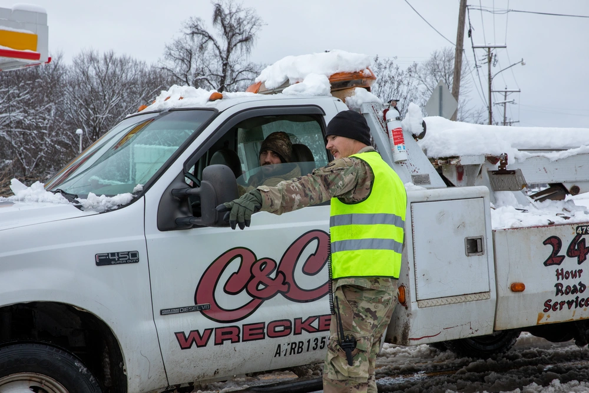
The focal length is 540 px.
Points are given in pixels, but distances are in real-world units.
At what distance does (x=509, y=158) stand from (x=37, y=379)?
11.6 ft

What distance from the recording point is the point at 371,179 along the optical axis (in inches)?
107

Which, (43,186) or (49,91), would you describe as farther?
(49,91)

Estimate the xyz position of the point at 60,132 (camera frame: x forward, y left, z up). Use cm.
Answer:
(3111, 1344, 366)

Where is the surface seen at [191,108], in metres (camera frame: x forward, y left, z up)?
(3.38, 0.65, 0.55)

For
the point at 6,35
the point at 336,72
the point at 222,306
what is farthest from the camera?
the point at 6,35

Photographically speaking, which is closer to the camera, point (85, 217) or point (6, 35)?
point (85, 217)

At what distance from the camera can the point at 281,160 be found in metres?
3.45

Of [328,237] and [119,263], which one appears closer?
[119,263]

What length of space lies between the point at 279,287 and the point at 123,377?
97 cm

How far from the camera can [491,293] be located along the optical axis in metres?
3.55

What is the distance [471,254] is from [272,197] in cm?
167

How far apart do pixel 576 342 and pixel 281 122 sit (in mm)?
3094

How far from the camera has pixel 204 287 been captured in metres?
2.99

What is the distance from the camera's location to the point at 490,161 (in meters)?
4.24

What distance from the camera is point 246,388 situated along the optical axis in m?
3.93

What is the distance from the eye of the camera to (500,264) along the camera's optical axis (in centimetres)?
359

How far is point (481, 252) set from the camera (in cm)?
351

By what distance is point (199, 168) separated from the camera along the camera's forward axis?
3273 millimetres

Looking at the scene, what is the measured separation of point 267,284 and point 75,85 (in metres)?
33.9

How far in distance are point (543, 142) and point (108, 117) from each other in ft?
103

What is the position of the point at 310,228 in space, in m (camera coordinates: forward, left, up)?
(3.29, -0.10, -0.19)

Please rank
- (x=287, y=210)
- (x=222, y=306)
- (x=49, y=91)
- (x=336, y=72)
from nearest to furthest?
(x=287, y=210), (x=222, y=306), (x=336, y=72), (x=49, y=91)
